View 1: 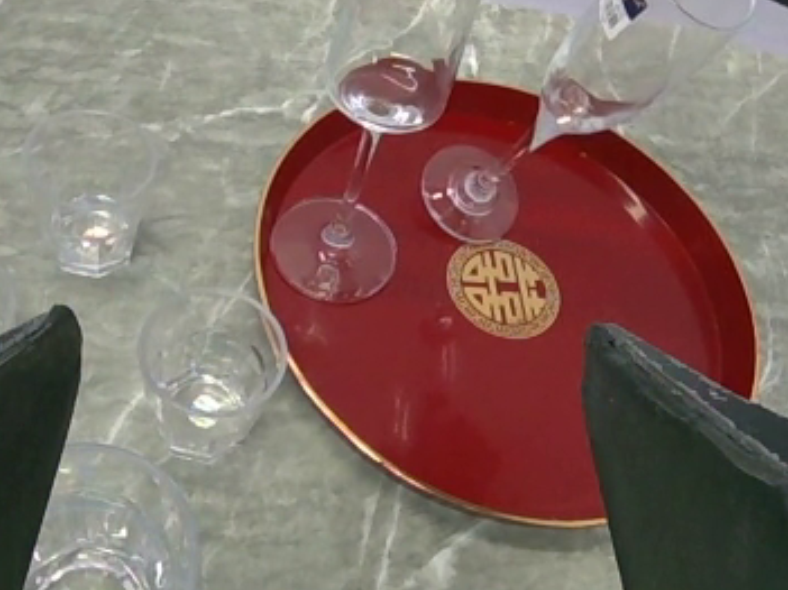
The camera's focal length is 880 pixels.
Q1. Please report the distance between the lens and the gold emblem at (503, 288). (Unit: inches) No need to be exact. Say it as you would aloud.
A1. twenty-one inches

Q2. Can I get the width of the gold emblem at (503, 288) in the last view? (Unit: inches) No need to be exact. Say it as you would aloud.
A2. three inches

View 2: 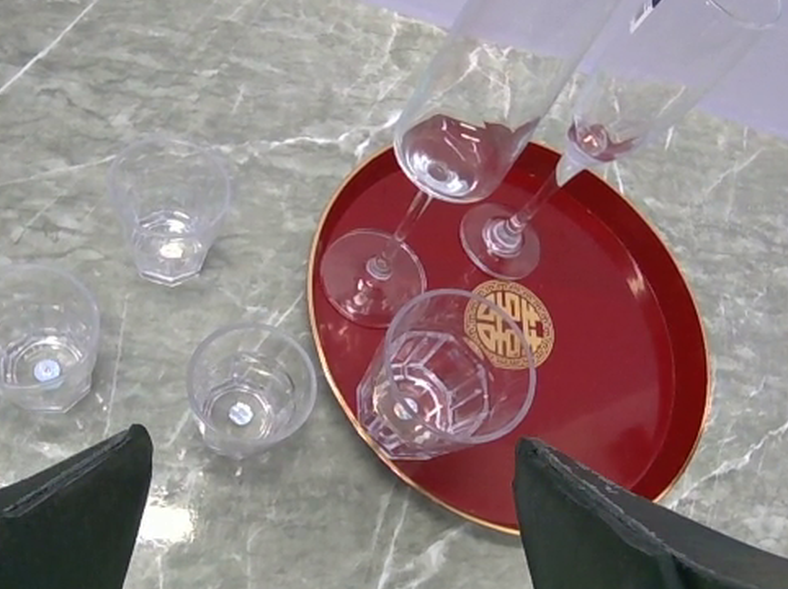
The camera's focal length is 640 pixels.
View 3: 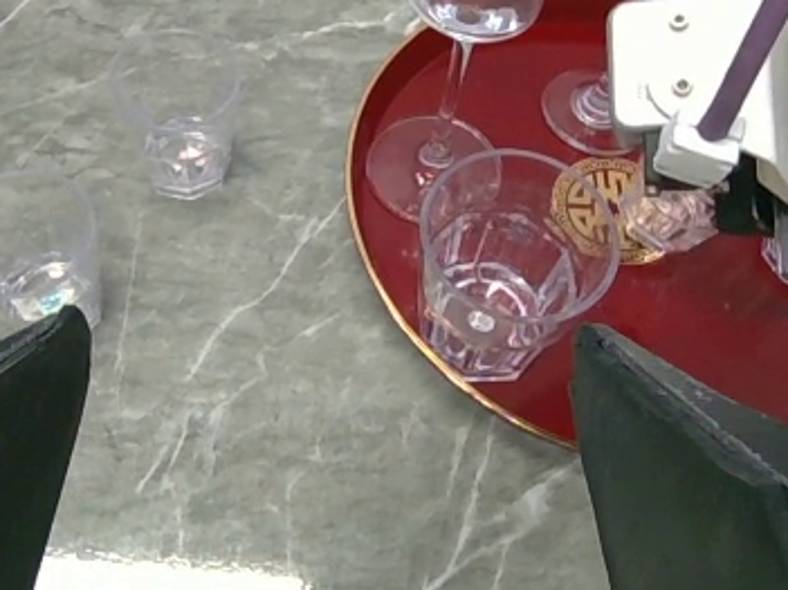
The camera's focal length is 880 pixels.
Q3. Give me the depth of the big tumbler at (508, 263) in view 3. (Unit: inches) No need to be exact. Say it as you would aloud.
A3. seventeen inches

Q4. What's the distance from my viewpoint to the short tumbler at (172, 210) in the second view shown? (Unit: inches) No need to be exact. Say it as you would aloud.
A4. sixteen inches

